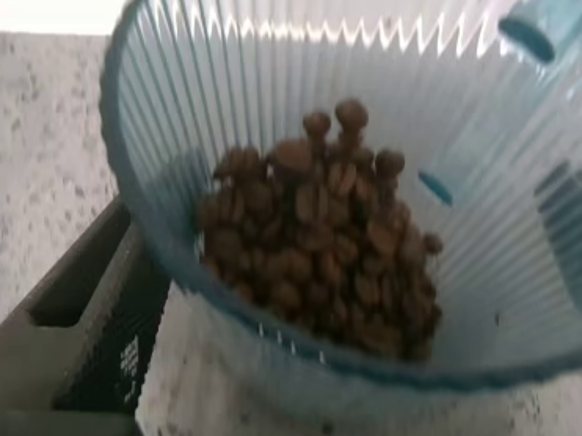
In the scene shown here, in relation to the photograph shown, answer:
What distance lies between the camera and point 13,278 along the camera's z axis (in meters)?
0.163

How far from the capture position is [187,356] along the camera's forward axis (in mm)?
154

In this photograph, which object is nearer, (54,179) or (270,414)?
(270,414)

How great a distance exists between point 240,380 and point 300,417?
0.020 meters

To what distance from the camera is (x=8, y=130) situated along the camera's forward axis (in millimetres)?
188

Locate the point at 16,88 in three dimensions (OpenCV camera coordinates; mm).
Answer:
(-103, -49, 197)

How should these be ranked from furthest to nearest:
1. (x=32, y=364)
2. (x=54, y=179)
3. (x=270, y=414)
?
(x=54, y=179) → (x=270, y=414) → (x=32, y=364)

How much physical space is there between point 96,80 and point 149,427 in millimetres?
129

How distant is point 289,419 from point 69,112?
135 mm

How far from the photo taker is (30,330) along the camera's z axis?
77mm

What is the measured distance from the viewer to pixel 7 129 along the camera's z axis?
0.617ft

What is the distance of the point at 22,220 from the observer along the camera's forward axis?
172mm

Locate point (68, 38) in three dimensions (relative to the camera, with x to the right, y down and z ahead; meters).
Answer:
(-0.090, -0.073, 0.210)

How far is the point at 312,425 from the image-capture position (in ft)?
0.480

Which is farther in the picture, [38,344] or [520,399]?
[520,399]

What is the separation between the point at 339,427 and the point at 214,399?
37mm

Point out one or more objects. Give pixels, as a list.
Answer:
- cup (567, 195)

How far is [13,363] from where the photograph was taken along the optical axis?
7.3 centimetres
